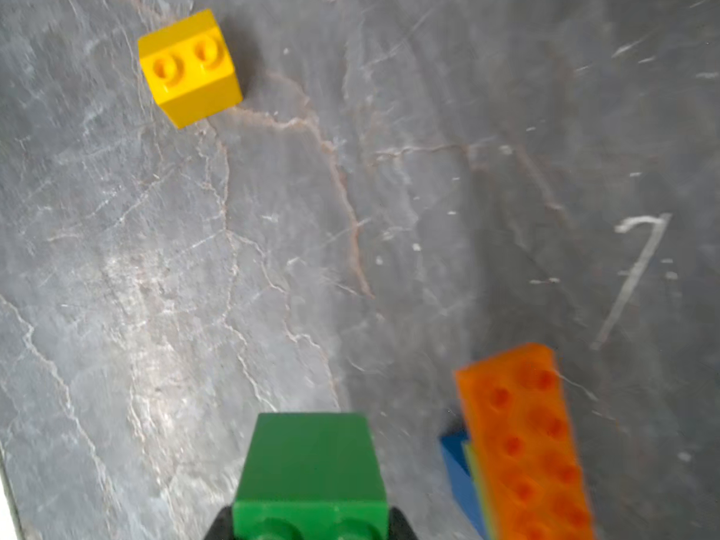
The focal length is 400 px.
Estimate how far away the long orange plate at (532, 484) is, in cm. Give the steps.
Real size: about 3.4 cm
Edges: (486, 518), (586, 495)
Size in the image = sqrt((586 - 486)^2 + (518 - 495)^2) = 103 px
Depth = focal length * real size / size in the image = 400 * 3.4 / 103 = 13.2 cm
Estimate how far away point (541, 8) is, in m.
0.176
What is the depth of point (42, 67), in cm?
16.5
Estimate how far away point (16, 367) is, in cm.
17.8
